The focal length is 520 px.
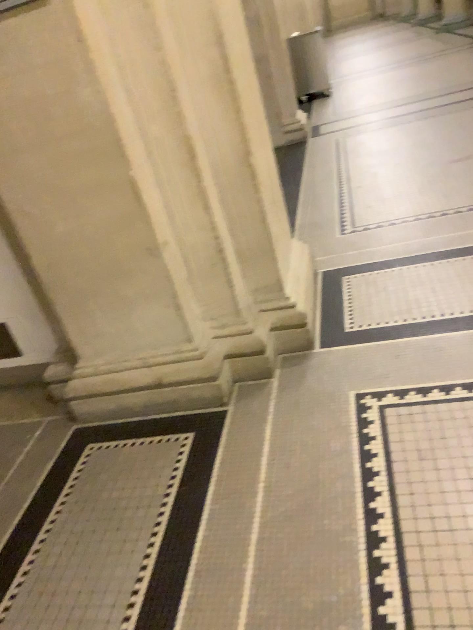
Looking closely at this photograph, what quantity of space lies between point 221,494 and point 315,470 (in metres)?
0.33

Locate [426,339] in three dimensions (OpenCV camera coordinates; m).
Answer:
(0.82, 0.13, 2.22)

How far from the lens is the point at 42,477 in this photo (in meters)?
2.09

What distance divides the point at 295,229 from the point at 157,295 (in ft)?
6.32

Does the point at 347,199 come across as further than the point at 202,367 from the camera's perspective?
Yes

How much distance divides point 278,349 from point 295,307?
21 cm

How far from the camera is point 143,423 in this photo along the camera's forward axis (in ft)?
7.33

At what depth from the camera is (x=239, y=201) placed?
7.18 feet

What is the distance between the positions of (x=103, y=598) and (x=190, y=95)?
67.1 inches

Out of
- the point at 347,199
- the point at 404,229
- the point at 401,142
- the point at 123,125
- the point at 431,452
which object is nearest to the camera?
the point at 431,452

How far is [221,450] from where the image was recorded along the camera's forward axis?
1970mm

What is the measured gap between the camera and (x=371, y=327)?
2.43 m

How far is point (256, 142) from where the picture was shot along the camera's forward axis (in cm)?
213

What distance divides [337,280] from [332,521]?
1588mm

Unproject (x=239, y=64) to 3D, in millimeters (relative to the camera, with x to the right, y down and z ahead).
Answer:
(15, -982, 2092)

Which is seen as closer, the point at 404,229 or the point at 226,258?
the point at 226,258

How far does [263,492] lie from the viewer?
174 cm

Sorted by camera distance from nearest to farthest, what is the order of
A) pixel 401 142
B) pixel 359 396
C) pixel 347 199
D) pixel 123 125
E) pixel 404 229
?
pixel 123 125
pixel 359 396
pixel 404 229
pixel 347 199
pixel 401 142

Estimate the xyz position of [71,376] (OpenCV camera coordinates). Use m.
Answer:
(-0.74, 0.31, 2.37)

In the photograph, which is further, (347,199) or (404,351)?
(347,199)

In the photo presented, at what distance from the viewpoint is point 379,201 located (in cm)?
382

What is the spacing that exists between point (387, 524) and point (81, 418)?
1429 millimetres

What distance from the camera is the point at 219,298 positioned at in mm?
2238
